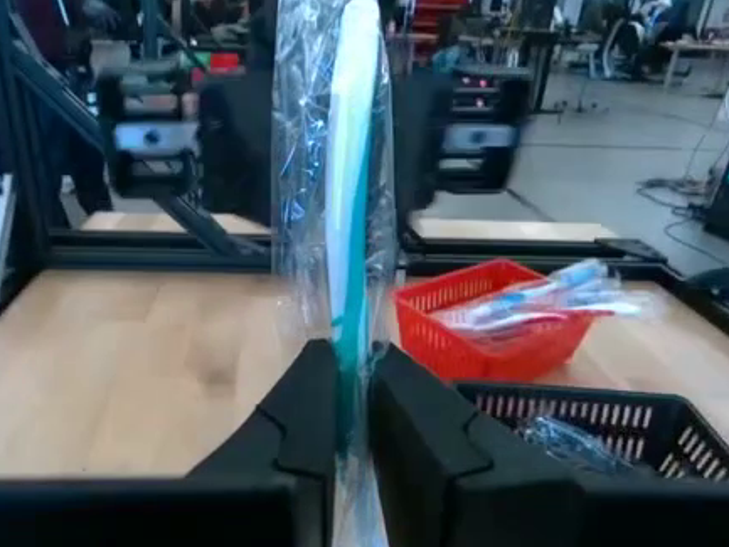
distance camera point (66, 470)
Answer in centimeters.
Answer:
~32.9 cm
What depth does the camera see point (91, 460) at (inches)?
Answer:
~13.4 in
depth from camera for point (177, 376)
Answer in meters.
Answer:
~0.430 m
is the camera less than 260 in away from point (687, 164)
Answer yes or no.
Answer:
yes
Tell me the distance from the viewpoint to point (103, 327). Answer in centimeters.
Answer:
~48.1 cm
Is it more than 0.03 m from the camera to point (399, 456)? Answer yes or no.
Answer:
yes
